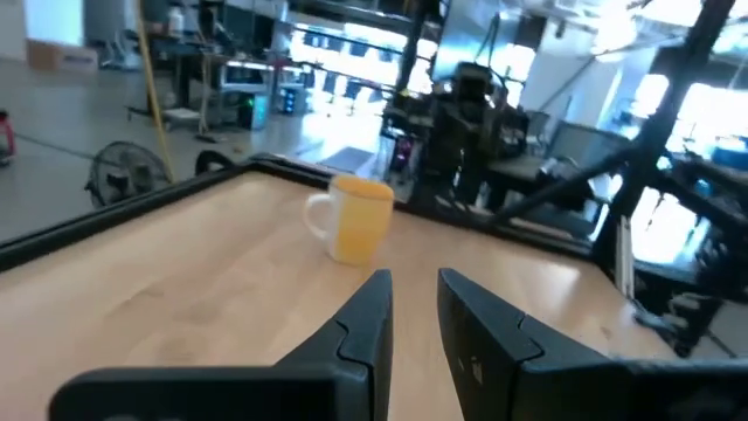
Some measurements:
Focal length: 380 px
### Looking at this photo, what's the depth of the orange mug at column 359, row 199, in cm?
Roughly 46.7 centimetres.

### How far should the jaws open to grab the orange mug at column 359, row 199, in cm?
Roughly 11.1 centimetres.

